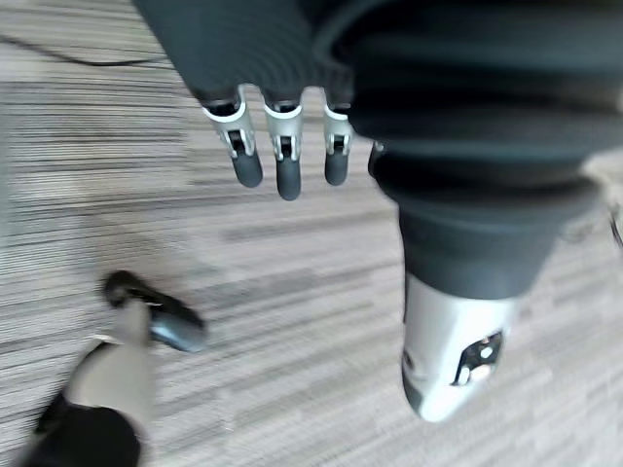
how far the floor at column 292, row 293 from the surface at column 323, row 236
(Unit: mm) approximately 147 mm
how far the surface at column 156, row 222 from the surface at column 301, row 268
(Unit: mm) approximately 301 mm
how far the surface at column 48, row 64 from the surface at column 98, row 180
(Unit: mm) approximately 186 mm
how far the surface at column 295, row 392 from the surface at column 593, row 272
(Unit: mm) approximately 1264 mm
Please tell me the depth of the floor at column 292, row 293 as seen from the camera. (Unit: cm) approximately 66.0 cm
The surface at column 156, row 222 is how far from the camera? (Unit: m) approximately 0.536 m
